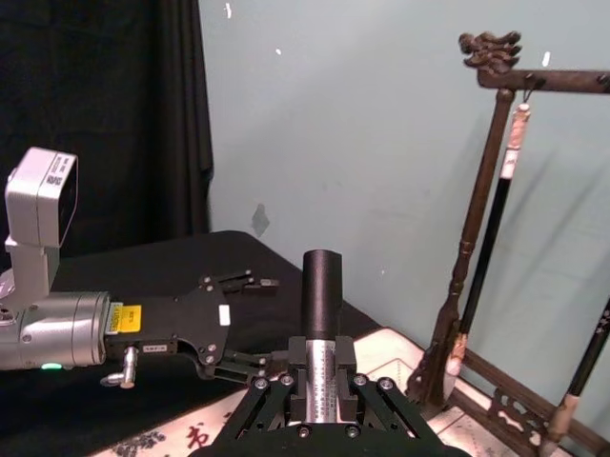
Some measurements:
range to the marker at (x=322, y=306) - 7 inches
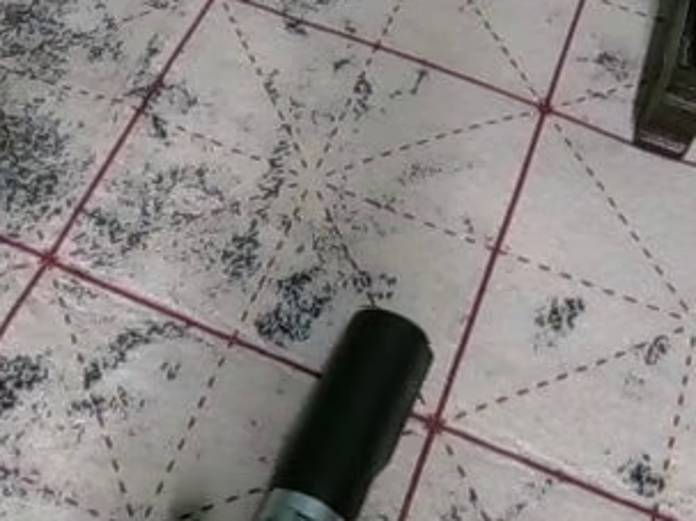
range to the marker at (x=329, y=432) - 7 inches
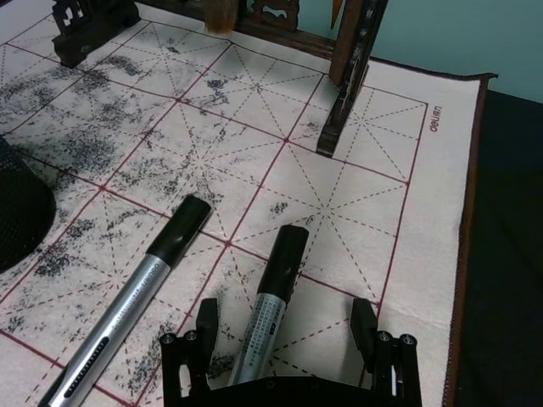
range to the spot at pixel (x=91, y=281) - 8 inches
